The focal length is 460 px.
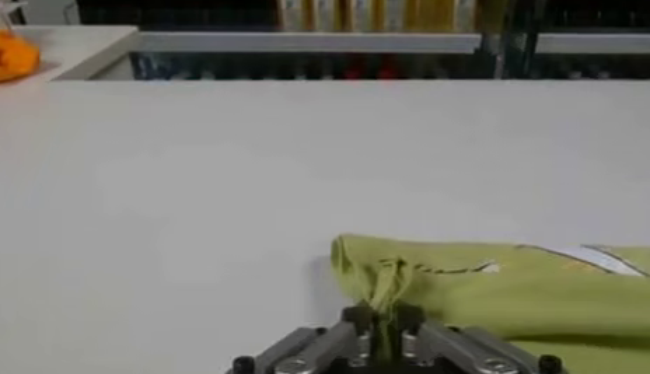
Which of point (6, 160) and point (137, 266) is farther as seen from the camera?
point (6, 160)

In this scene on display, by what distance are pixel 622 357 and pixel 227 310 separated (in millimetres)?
193

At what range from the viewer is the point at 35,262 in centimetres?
27.5

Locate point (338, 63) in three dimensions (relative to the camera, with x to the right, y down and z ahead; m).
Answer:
(0.034, -0.303, 1.150)

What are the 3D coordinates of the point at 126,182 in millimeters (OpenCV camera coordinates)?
(-146, -3, 349)

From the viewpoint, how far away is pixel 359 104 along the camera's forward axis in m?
0.468

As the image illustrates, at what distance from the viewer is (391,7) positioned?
0.972 m

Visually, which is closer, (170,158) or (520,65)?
(170,158)

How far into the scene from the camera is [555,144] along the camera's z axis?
389 mm

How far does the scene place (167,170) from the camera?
0.364m

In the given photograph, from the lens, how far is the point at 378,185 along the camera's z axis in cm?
33.8

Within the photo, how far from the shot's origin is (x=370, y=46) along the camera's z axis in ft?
3.261

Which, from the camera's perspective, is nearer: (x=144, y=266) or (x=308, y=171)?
(x=144, y=266)

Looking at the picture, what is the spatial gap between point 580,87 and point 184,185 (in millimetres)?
433

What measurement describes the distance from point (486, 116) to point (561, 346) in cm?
25.7

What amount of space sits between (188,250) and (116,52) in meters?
0.536

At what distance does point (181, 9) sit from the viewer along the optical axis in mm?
994
